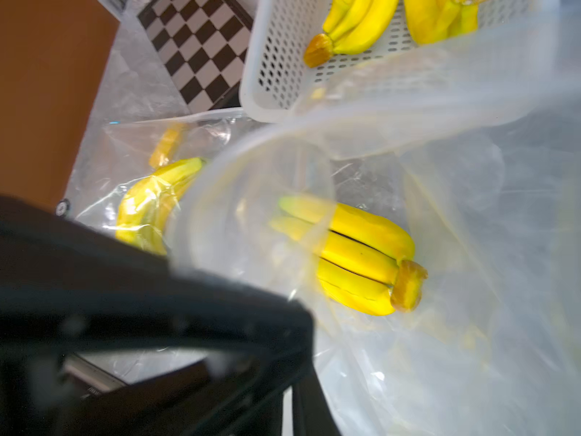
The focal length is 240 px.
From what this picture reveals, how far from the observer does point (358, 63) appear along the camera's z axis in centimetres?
33.7

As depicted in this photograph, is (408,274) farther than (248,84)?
No

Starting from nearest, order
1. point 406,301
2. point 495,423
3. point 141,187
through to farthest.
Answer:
point 406,301 → point 495,423 → point 141,187

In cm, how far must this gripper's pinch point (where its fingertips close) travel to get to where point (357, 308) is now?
18.3

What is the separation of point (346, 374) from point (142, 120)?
0.53 meters

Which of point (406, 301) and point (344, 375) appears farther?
point (344, 375)

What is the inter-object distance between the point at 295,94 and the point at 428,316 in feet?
1.00

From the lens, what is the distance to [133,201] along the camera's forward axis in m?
0.31

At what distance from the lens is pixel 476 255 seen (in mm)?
262

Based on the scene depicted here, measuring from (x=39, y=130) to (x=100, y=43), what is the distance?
24.7 centimetres

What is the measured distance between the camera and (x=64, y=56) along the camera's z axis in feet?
1.69

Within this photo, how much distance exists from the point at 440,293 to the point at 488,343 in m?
0.06

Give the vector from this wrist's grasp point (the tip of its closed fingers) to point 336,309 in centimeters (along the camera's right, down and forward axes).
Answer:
(5.6, 5.4, 20.2)

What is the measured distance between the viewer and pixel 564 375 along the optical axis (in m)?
0.23

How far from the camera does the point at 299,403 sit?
6.6 cm

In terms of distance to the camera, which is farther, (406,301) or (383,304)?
(383,304)

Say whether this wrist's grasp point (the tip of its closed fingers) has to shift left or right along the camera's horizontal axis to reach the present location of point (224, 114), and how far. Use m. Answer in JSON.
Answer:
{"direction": "left", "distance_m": 0.098}

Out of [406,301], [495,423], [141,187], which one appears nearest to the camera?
[406,301]

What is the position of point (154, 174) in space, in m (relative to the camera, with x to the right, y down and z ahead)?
(-0.176, -0.053, 0.314)

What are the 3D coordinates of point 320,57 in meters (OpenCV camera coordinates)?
(0.041, -0.208, 0.336)

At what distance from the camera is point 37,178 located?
0.49 meters

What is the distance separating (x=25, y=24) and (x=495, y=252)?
84.9 cm

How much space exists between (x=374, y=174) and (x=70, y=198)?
0.59m

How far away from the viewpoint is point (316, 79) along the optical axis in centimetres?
35.5

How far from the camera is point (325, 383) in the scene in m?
0.29

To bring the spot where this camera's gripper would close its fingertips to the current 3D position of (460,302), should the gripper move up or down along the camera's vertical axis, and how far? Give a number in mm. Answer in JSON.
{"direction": "down", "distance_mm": 33}

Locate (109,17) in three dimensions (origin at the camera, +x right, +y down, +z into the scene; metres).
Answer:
(-0.449, -0.463, 0.589)
